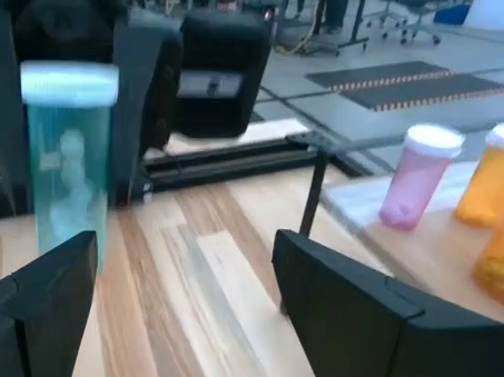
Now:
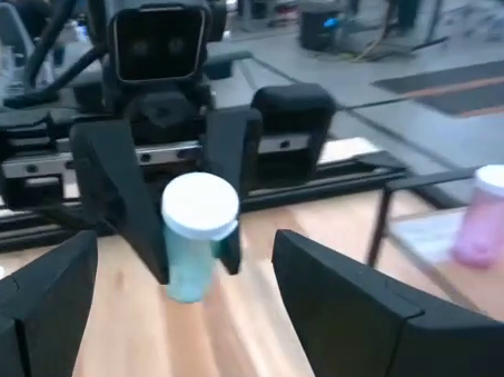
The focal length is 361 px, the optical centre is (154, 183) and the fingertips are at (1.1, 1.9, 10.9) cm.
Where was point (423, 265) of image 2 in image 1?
[354, 228]
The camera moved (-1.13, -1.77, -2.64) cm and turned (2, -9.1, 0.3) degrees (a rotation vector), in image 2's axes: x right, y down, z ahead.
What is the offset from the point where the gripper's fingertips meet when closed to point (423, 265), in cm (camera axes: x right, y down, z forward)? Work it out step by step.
Same point in image 1: (354, 228)
Lens distortion: small
Without the rotation = (354, 228) rotated by (-2, 9.1, -0.3) degrees = (439, 245)
Shift in y = 245 - 265 = -20 px
Pixels from centre = 245 - 183 = 62 px
Depth = (focal length * move down - pixels from centre * move ahead) / shift = (361 * (-1.77) - 62 * (-2.64)) / (-20) = (-638.97 - (-163.68)) / (-20) = -475.29 / (-20) = 23.8 cm
Right of the camera: about 18.0 cm
Down from the camera: about 5.4 cm
From the fingertips = (right, down, depth) - fingertips = (18.0, 5.4, 23.8) - (1.1, 1.9, 10.9) = (16.9, 3.5, 12.9) cm
If I closed now, would that point be between the fingertips? no
